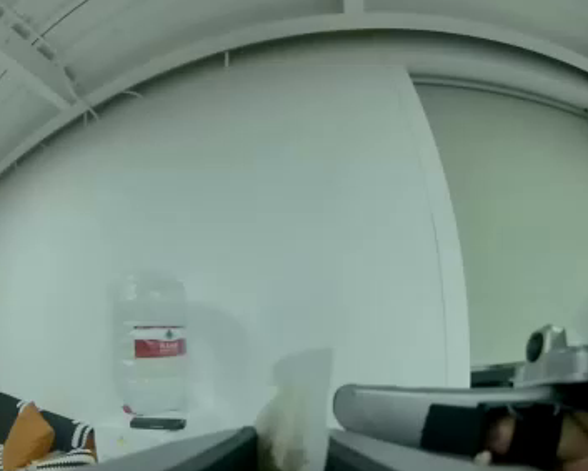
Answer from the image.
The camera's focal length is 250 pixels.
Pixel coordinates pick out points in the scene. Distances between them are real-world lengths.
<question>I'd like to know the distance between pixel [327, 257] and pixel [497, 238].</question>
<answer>31.6in</answer>
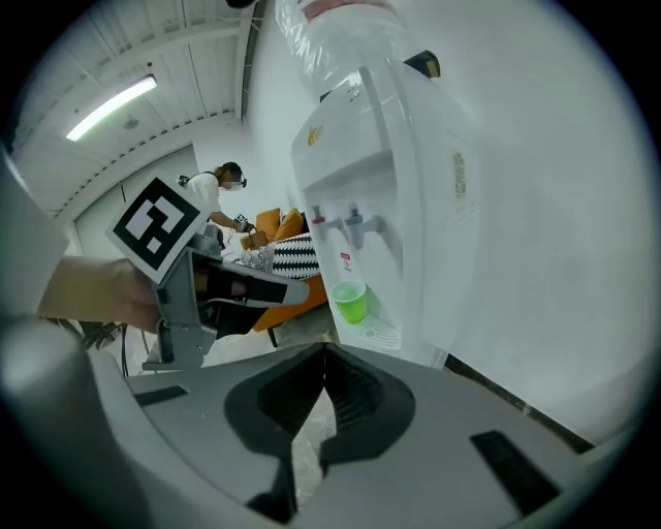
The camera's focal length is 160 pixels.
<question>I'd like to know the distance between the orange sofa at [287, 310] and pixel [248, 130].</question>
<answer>123.8in</answer>
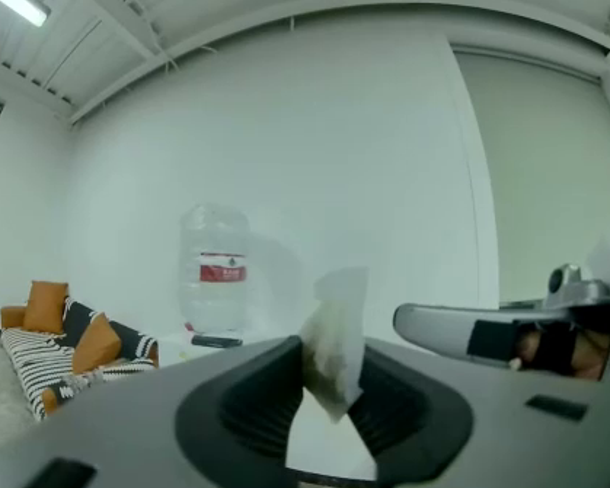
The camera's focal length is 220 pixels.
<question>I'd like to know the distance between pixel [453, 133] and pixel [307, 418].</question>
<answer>56.6in</answer>
